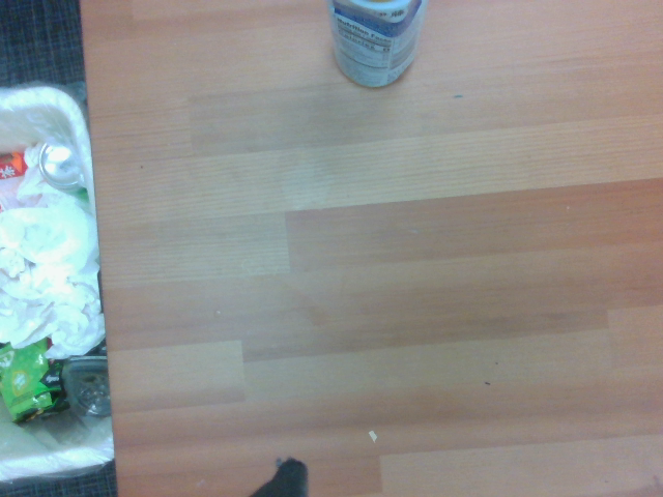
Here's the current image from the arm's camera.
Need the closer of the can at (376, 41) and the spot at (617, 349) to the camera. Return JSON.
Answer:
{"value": "can at (376, 41)"}
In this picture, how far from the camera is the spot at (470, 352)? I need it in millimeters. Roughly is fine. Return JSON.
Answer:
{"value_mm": 439}
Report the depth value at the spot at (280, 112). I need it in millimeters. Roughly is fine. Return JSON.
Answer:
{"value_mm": 440}
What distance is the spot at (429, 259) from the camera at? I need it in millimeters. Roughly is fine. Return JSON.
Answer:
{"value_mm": 439}
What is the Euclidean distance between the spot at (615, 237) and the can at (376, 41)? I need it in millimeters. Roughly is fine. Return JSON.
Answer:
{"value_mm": 218}
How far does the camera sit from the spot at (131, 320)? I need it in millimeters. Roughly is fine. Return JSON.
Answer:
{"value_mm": 443}
